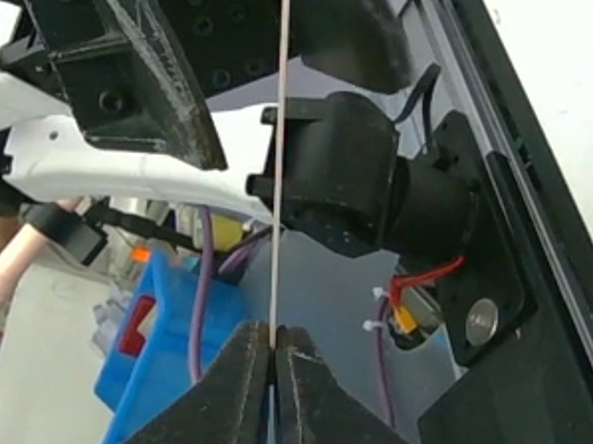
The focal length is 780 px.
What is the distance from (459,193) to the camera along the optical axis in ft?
1.675

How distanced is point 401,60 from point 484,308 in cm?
35.3

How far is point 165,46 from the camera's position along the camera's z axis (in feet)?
0.485

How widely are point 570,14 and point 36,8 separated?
15.96 inches

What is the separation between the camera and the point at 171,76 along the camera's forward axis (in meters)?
0.144

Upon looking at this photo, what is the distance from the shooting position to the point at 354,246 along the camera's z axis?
1.617 feet

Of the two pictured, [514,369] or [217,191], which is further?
[217,191]

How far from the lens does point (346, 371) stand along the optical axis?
636 millimetres

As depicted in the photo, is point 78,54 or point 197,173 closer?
point 78,54

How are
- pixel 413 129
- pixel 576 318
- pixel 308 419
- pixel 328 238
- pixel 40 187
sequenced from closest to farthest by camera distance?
pixel 308 419 < pixel 576 318 < pixel 328 238 < pixel 40 187 < pixel 413 129

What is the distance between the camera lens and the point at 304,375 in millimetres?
110

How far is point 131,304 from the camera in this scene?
90.3cm

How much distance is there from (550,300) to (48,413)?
2.427 meters

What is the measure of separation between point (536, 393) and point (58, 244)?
0.633m

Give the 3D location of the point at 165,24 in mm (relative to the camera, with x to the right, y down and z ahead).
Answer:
(-25, -38, 152)

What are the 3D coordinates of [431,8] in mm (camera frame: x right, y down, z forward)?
(119, -188, 695)

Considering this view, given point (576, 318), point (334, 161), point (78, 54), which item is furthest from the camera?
point (334, 161)

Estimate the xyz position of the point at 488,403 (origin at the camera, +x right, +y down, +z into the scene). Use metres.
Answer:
(0.113, 0.107, 0.457)

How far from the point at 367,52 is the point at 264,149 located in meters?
0.310

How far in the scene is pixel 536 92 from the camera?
0.516 metres

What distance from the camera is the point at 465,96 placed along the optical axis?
59.0cm

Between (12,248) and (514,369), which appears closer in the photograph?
(514,369)

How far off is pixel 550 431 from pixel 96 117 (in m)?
0.308
